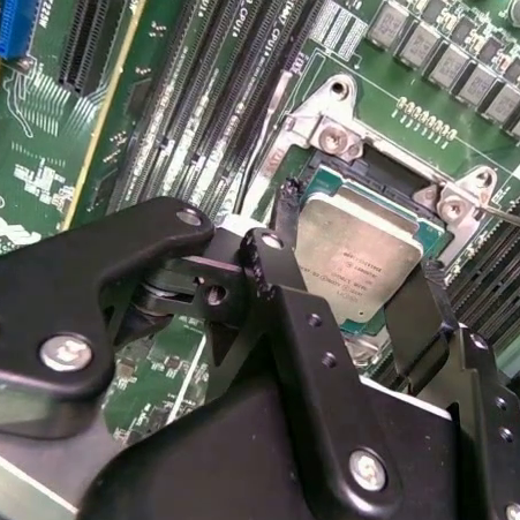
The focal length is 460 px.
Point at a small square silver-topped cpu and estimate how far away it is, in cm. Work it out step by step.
Position in the image: (359, 250)
Edge pixels: (301, 214), (397, 288)
Size in pixels = sqrt((397 - 301)**2 + (288 - 214)**2) = 121 px
Actual size ~ 4.0 cm
Depth = focal length * actual size / size in pixels = 460 * 4.0 / 121 = 15.2 cm
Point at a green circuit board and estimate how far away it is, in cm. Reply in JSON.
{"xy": [51, 158], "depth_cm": 14.5}
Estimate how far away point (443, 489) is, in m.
0.075
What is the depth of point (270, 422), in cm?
7.0
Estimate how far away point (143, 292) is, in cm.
10.0
